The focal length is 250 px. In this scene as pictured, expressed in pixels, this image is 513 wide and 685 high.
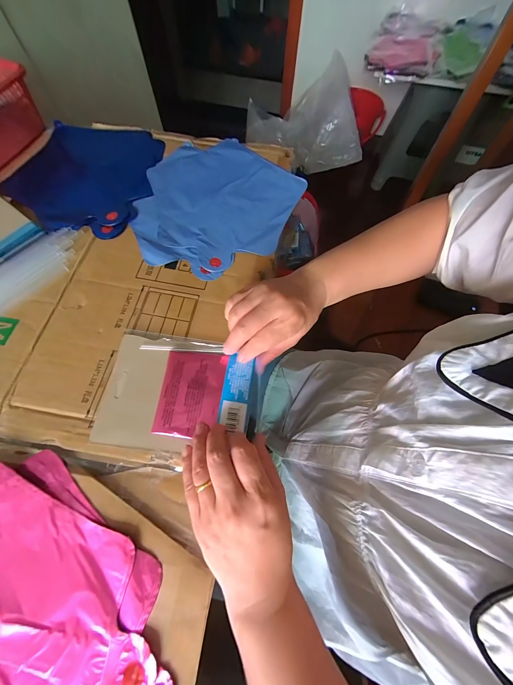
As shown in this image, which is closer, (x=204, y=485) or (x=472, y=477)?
(x=472, y=477)

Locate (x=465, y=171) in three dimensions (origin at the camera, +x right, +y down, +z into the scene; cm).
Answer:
(148.5, -121.2, 178.5)

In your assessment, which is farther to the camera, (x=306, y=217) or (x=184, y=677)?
(x=306, y=217)

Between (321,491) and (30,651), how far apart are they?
0.890 feet

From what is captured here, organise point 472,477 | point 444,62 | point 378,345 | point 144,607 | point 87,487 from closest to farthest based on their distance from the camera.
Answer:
1. point 472,477
2. point 144,607
3. point 87,487
4. point 378,345
5. point 444,62

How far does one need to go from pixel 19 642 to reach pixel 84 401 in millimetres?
182

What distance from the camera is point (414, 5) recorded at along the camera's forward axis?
1563 millimetres

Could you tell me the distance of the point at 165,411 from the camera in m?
0.258

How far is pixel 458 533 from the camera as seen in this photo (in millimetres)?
156

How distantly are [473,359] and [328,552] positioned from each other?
237 millimetres

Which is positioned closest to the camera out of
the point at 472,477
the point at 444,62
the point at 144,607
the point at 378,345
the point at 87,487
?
the point at 472,477

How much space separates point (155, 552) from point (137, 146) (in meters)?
0.566

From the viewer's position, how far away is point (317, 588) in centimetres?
32.5

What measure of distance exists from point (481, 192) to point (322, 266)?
16.5cm

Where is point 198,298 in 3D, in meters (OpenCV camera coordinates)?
(-0.073, -0.055, 0.317)

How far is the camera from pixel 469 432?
171 mm

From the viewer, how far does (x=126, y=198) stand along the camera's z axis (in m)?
0.372

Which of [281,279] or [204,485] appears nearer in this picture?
[204,485]

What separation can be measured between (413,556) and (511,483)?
0.268 feet

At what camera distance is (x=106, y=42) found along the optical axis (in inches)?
34.17

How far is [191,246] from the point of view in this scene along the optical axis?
0.342 metres

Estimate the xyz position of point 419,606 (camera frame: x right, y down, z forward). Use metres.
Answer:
(0.104, 0.169, 0.161)

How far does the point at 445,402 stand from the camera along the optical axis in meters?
0.193
